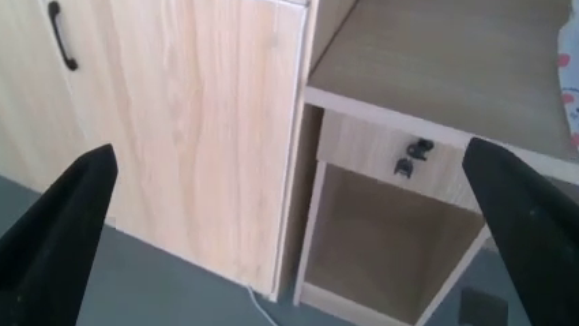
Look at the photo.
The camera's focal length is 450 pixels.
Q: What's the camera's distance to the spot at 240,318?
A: 106.5 cm
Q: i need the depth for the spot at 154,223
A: 101.6 cm
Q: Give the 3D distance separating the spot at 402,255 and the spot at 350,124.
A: 56.8 cm
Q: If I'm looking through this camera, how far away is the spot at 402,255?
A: 109.7 cm
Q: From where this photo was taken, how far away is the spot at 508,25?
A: 74.7 cm
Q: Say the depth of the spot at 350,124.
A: 63.4 cm
